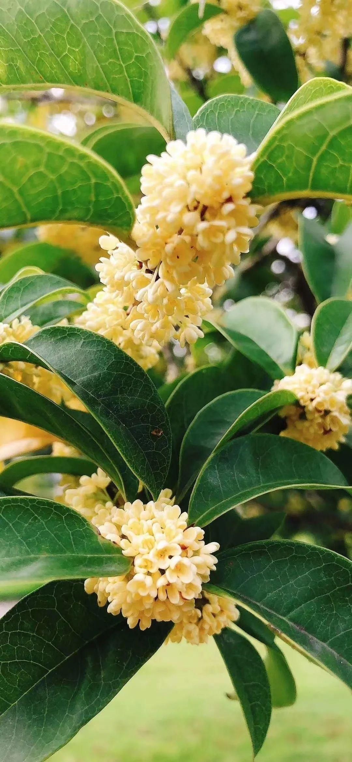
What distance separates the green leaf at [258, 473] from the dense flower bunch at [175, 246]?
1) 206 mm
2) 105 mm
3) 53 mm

2

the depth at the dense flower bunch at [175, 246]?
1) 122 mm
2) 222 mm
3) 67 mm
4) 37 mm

2

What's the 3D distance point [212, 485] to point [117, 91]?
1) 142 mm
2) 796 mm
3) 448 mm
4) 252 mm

1

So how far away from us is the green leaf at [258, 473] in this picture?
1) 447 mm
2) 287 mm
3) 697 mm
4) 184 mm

2

